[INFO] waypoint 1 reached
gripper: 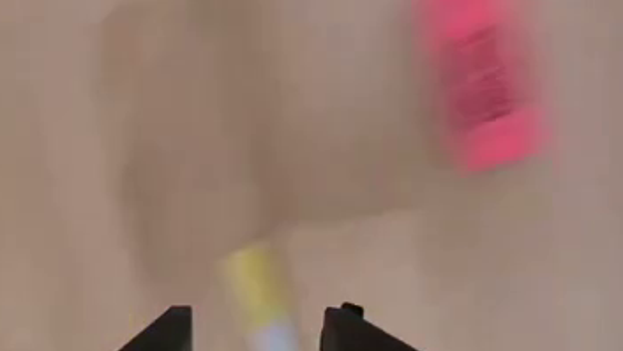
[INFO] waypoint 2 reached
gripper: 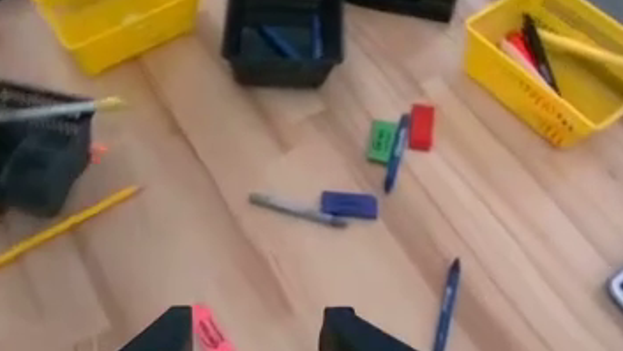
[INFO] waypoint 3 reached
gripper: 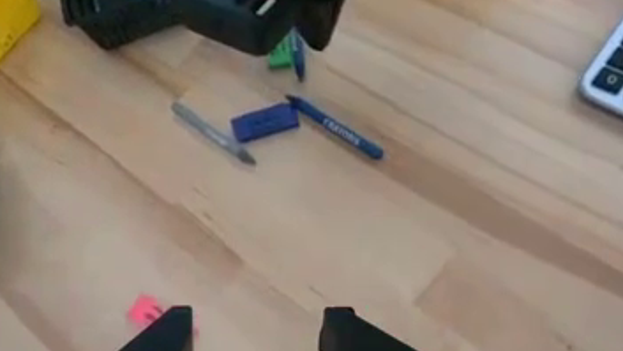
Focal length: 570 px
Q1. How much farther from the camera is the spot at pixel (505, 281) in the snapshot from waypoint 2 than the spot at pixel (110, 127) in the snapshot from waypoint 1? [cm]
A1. 32.1 cm

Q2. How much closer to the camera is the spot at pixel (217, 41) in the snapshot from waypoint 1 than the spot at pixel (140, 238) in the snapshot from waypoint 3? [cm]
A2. 23.4 cm

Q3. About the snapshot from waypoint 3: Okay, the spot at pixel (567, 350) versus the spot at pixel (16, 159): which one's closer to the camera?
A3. the spot at pixel (567, 350)

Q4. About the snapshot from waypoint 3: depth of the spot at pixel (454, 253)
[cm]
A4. 39.1 cm

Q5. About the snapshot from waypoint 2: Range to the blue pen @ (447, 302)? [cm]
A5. 48.7 cm

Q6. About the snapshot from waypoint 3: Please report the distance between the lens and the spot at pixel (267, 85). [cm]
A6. 46.8 cm

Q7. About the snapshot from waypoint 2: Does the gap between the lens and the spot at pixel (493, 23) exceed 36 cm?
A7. yes

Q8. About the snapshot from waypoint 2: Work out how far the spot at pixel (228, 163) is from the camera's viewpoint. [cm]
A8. 53.8 cm

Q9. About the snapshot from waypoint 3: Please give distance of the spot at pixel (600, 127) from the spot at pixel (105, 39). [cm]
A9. 38.1 cm

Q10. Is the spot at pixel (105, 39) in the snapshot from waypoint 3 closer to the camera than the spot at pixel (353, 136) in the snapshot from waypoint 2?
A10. yes

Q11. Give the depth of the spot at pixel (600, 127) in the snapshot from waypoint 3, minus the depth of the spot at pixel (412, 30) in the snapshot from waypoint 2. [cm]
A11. -22.0 cm

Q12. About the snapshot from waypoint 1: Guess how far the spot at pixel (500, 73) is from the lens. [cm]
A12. 16.1 cm

